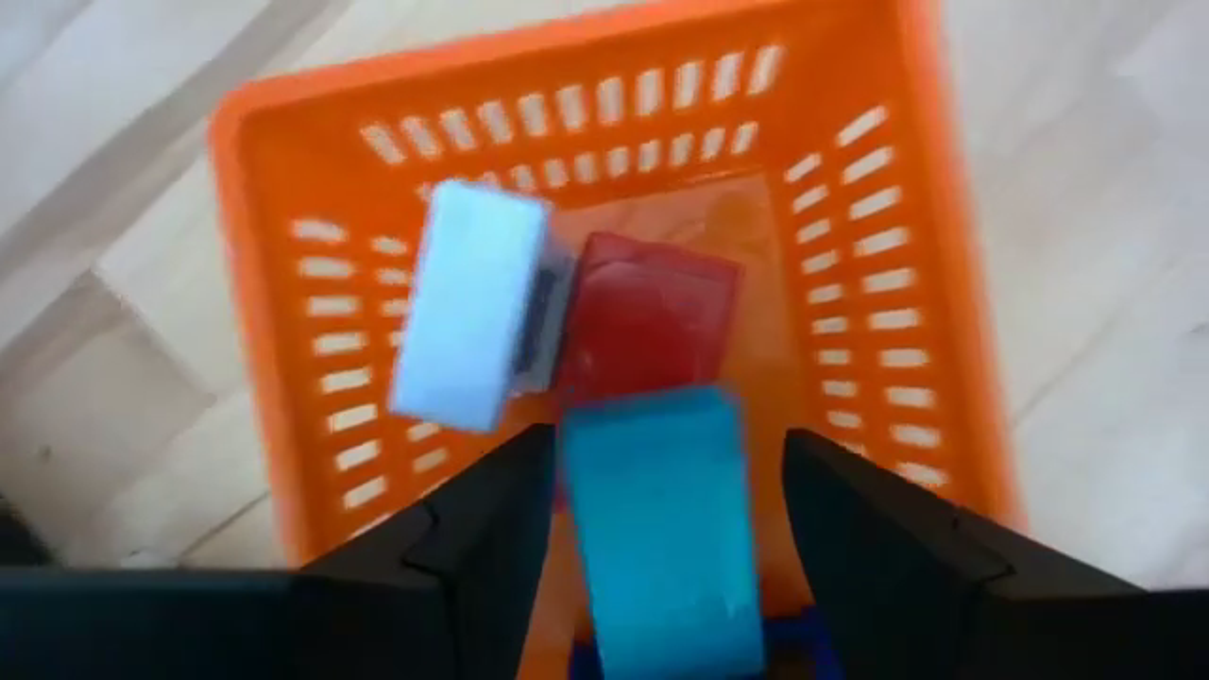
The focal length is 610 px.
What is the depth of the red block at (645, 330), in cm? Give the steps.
Physical size ≈ 3.2 cm
Edge pixels: (568, 315), (726, 346)
Size in pixels = sqrt((726 - 568)^2 + (346 - 315)^2) = 161 px
Distance = focal length * physical size / size in pixels = 610 * 3.2 / 161 = 12.1 cm
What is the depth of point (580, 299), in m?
0.12
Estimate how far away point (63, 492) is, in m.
0.15
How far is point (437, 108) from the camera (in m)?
0.10
